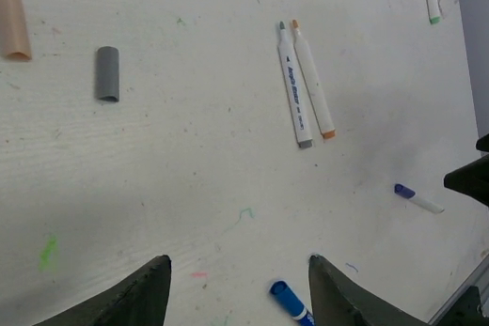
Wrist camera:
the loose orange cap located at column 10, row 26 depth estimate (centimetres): 18.5
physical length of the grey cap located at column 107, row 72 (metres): 0.032
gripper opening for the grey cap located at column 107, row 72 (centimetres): 1.4
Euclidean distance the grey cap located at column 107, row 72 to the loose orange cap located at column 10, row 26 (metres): 0.049
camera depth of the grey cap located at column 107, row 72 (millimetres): 213
